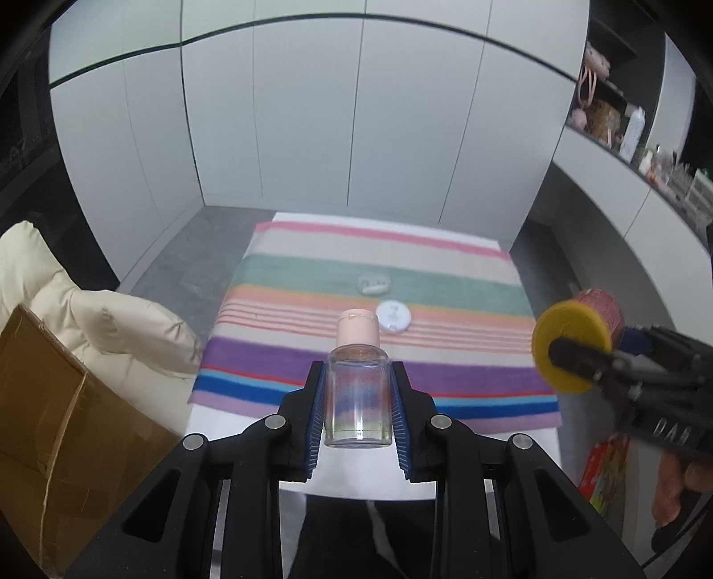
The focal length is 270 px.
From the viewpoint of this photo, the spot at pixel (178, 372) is 37 centimeters away.
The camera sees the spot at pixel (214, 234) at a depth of 126 centimeters.
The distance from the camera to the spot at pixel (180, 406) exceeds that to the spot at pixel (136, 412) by 13 centimeters.
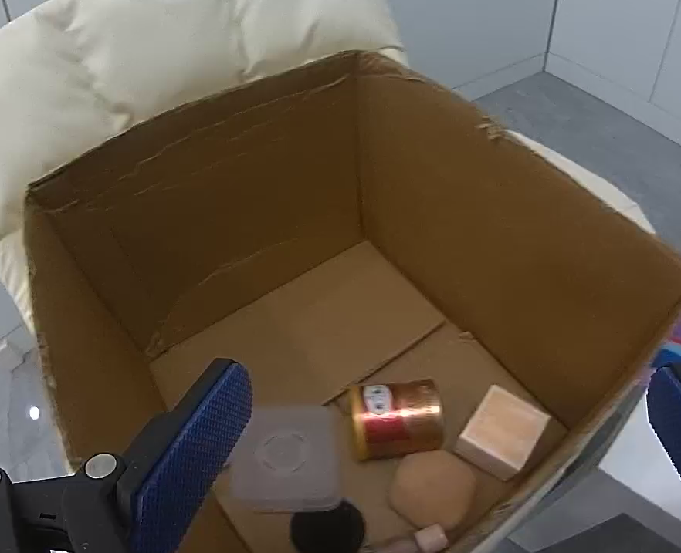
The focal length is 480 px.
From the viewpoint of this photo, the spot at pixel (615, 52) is 119 centimeters away.
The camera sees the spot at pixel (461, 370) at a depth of 39 centimeters.
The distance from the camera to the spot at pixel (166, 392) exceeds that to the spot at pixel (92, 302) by 8 centimeters.
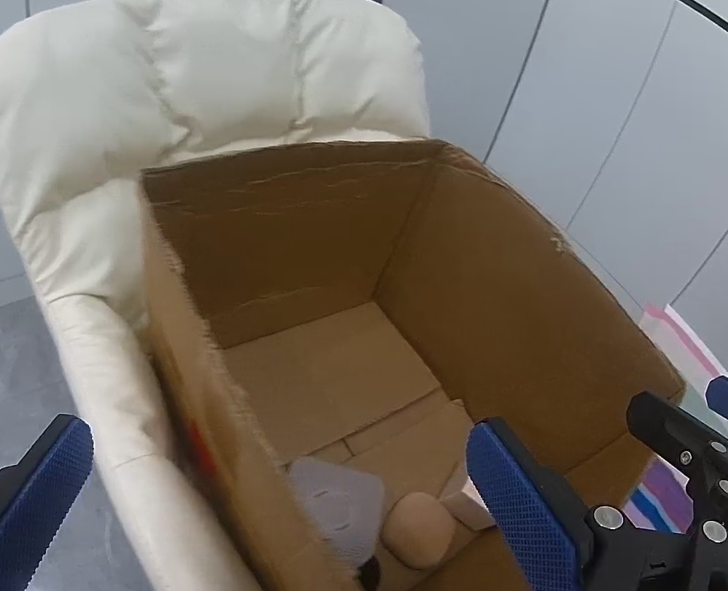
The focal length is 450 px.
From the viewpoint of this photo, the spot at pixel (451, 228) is 41 centimeters away.
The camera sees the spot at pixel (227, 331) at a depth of 41 centimeters.
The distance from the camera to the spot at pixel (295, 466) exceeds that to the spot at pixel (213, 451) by 10 centimeters.
